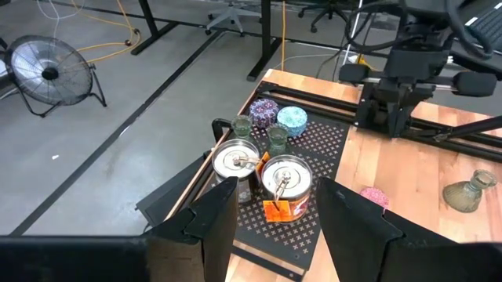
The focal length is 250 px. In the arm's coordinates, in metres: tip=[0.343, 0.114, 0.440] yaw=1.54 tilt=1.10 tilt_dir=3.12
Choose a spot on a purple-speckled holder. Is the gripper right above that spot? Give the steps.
Purple-speckled holder: pixel (263, 108)
Spot straight below the gripper: below the image
Gap right in the image ≈ 0.004 m
Gap up in the image ≈ 0.367 m
Image right, in the arm's axes = (cos(yaw), sin(yaw)) = (cos(1.54), sin(1.54)) = (0.031, 1.000)
Image up, in the arm's axes = (-sin(yaw), cos(yaw)) = (-1.000, 0.031)
Move = gap right × image right + gap up × image up = 0.004 × (0.031, 1.000) + 0.367 × (-1.000, 0.031) = (-0.367, 0.015) m
New position = tip + move = (0.343, 0.114) + (-0.367, 0.015) = (-0.024, 0.129) m
Distance to move = √((-0.367)² + 0.015²) = 0.367 m
Lined up (within 0.02 m)? 0.367 ≥ 0.02, so no
